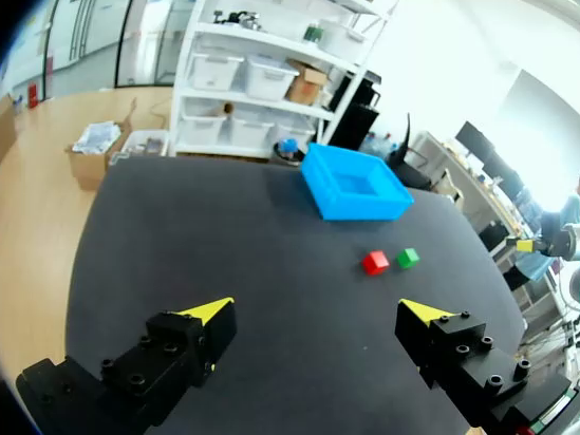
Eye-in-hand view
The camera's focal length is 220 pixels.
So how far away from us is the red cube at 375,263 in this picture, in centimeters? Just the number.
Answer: 35.2
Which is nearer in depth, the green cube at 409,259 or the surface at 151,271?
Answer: surface at 151,271
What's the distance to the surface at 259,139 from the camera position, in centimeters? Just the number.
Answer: 152.6
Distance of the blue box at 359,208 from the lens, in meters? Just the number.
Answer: 0.427
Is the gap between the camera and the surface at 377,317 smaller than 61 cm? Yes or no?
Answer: Yes
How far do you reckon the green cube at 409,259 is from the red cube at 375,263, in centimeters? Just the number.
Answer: 9.8
